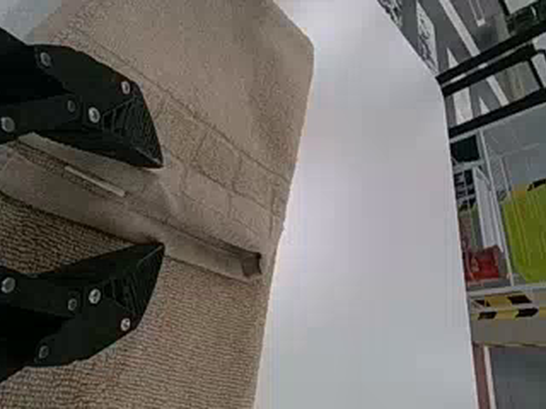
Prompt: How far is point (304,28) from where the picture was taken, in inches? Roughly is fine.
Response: ~15 inches.

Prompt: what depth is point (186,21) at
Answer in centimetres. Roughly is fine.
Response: ~27 centimetres.

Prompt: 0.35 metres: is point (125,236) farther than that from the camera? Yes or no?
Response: No.

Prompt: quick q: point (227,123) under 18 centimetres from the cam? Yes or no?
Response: No.

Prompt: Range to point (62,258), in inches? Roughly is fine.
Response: ~7 inches.

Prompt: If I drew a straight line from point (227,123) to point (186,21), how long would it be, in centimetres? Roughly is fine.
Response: ~8 centimetres.

